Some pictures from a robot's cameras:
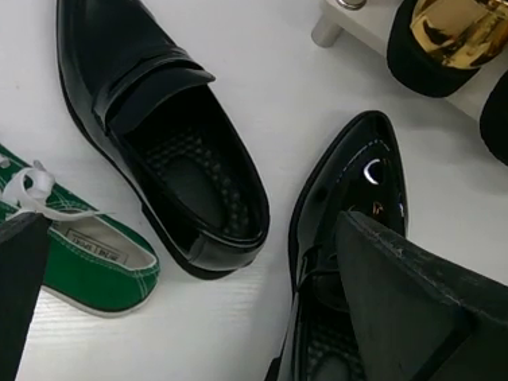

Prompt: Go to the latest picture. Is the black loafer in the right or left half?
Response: left

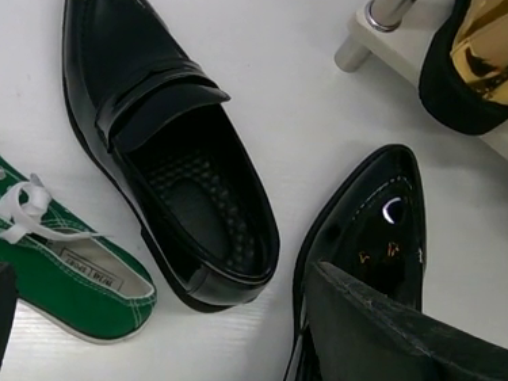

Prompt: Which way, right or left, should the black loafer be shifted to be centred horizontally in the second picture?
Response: right

